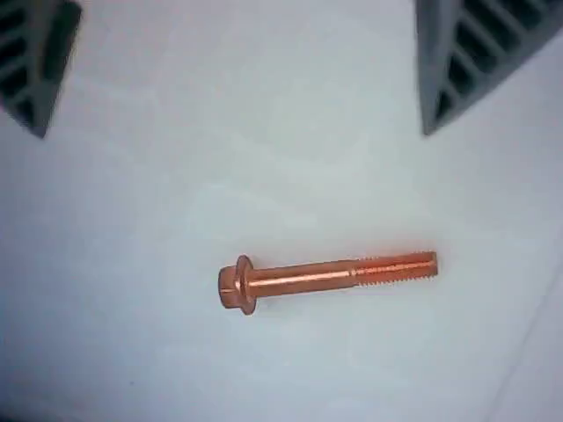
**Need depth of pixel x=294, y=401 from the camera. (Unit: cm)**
22.7 centimetres.

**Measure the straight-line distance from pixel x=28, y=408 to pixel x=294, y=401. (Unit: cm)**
13.9 centimetres.

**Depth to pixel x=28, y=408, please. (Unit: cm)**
20.3 centimetres.

